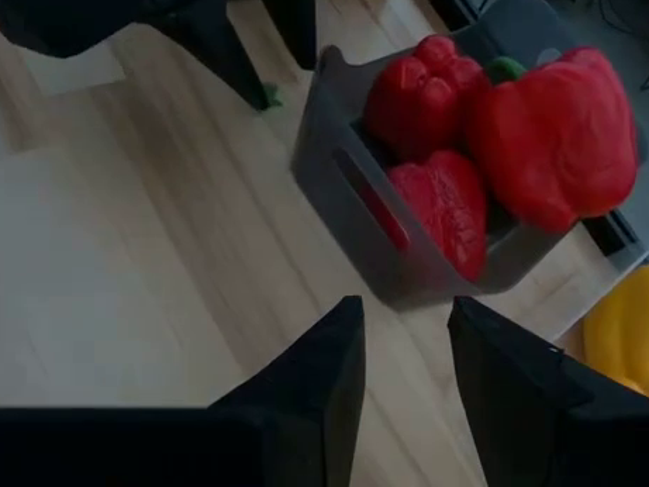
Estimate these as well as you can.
[request] Which side of centre, left or right, is the only one the red bell pepper at (425, 86) is absent from? Format: JSON
[reply] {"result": "left"}
[request] If this photo were rotated a quarter turn anticlockwise, which part would the grey bin at (520, 31) end up in, bottom or top? Format: JSON
[reply] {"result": "top"}
